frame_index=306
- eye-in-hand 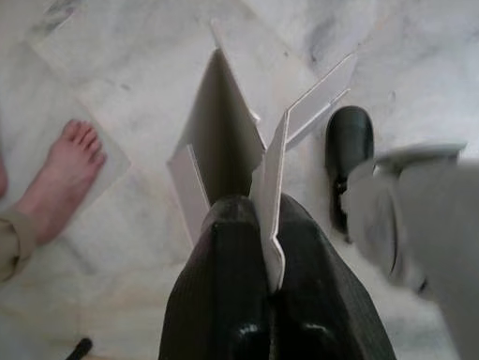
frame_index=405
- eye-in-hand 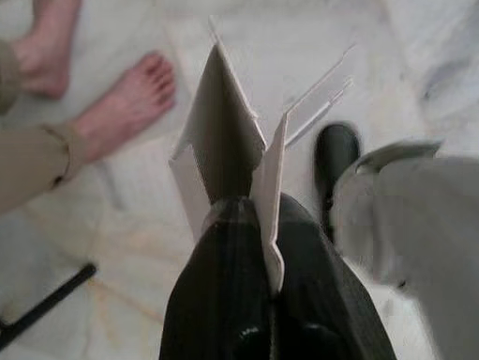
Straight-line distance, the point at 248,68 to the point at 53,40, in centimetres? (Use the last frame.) 31.8 cm
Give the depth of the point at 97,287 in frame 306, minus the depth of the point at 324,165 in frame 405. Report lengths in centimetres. 10.7 cm
